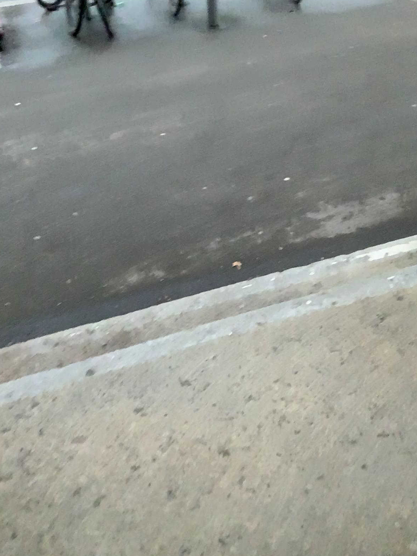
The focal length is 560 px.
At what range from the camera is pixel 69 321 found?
7.03 ft

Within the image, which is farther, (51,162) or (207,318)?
(51,162)

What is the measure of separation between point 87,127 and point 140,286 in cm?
178

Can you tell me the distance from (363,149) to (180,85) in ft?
5.39

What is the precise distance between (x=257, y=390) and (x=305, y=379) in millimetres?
143

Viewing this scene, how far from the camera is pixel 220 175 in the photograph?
3.04m

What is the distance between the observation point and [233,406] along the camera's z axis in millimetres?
1554

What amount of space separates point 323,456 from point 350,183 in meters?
1.80

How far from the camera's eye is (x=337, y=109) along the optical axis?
365 cm

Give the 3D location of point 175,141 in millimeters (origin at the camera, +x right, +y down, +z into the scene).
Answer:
(-201, -828, 3416)

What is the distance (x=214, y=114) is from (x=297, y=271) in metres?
1.79

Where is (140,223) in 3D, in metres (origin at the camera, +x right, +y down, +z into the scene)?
(-0.33, -0.26, 2.71)

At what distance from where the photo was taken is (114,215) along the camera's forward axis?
2.78 meters

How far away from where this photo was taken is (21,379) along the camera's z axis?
1.73 m

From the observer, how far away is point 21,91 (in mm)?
4319

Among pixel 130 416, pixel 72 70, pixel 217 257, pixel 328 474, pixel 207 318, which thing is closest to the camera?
pixel 328 474

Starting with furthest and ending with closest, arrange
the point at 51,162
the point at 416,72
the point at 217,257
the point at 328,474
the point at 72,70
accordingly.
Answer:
the point at 72,70
the point at 416,72
the point at 51,162
the point at 217,257
the point at 328,474

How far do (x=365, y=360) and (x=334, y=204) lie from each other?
1248 mm

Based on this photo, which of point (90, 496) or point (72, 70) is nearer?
point (90, 496)

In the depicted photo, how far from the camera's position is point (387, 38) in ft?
15.7

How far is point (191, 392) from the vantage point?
160 cm

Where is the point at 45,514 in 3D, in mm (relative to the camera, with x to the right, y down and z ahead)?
(-394, 573, 1337)

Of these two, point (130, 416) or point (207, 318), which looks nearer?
point (130, 416)
